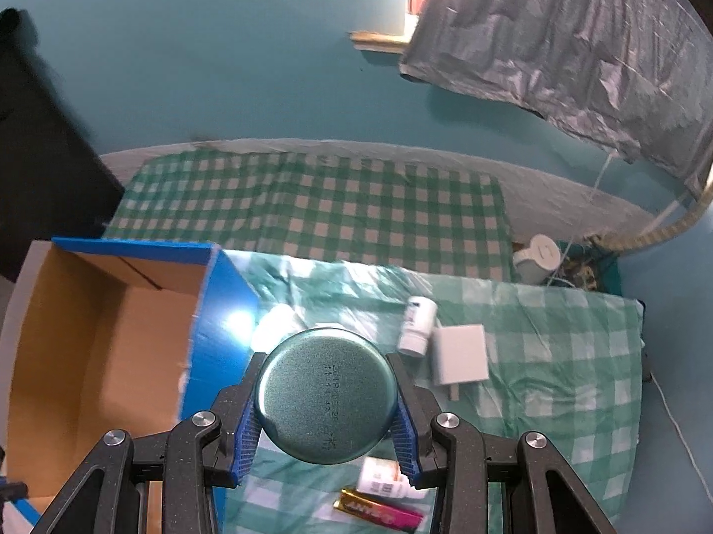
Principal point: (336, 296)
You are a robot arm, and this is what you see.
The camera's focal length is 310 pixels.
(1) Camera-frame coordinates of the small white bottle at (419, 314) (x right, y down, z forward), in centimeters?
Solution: (8.2, 2.6, 25.8)
